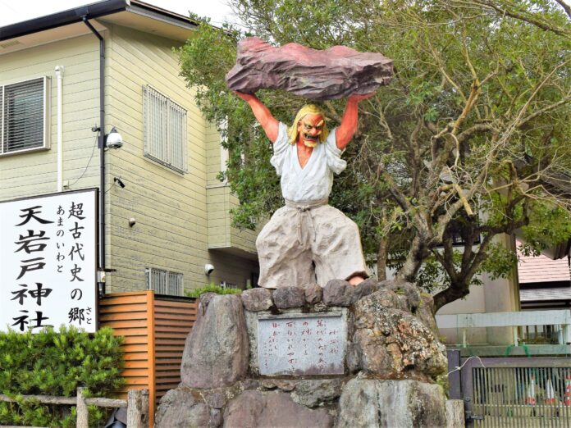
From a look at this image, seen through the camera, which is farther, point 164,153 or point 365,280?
point 164,153

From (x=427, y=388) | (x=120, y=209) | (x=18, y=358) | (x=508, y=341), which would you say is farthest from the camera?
(x=508, y=341)

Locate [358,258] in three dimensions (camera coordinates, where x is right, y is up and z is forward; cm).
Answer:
(86, -52, 871)

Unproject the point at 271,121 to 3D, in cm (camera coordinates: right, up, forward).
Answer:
(-18, 115, 927)

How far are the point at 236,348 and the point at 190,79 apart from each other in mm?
6827

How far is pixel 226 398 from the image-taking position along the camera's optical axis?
8172 mm

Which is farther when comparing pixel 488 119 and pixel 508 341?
pixel 508 341

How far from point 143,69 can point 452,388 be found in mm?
9468

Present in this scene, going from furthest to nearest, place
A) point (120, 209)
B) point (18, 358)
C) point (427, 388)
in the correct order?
point (120, 209)
point (18, 358)
point (427, 388)

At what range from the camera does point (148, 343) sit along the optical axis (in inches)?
423

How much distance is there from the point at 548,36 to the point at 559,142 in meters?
1.99

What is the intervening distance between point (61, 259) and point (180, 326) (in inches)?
81.8

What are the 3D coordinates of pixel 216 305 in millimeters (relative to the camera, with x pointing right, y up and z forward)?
(-787, -1051, 8539)

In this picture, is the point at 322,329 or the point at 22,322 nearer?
the point at 322,329

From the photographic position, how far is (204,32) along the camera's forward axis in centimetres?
1331

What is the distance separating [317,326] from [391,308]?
884 mm

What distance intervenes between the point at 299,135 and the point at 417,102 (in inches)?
111

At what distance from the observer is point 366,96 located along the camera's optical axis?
880cm

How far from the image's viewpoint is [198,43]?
1322cm

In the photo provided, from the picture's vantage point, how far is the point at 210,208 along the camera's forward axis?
17406 millimetres

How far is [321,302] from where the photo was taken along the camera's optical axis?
8.37m

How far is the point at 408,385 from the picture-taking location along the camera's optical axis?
7352 millimetres

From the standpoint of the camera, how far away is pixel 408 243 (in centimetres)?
1526
